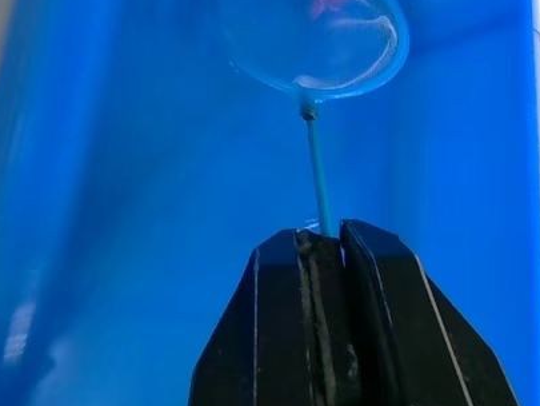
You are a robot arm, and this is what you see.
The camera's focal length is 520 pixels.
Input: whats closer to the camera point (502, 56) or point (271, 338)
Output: point (271, 338)
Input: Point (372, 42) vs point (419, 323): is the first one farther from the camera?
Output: yes
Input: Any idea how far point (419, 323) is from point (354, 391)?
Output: 1 centimeter
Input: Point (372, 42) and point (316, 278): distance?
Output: 13 centimeters
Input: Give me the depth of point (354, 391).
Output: 6 centimeters
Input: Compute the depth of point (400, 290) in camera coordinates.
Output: 7 centimeters
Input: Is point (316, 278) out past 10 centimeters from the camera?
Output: no
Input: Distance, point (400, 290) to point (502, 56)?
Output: 21 centimeters
